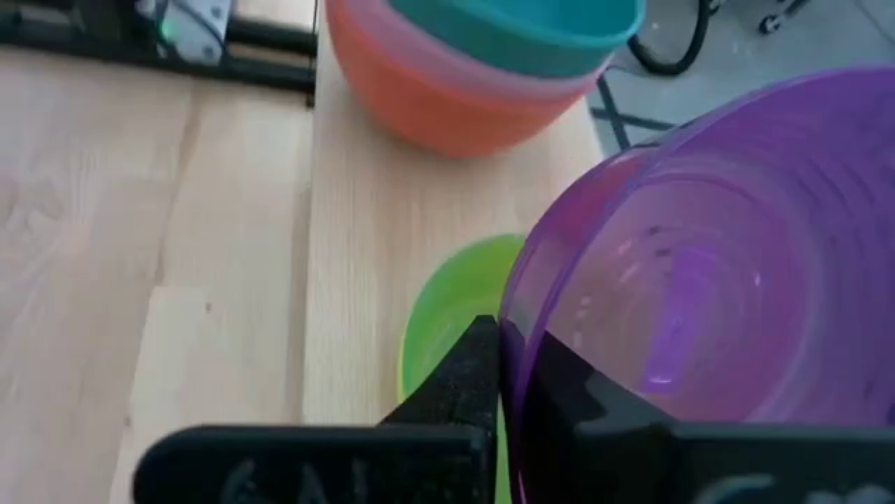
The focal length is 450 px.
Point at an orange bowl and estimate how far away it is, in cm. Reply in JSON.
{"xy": [455, 123], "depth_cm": 21.7}
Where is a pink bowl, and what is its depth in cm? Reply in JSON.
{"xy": [414, 49], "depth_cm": 18.9}
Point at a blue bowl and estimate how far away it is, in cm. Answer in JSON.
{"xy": [536, 37], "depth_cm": 16.9}
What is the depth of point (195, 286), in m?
0.317
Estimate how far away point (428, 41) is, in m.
0.183
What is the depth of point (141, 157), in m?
0.349
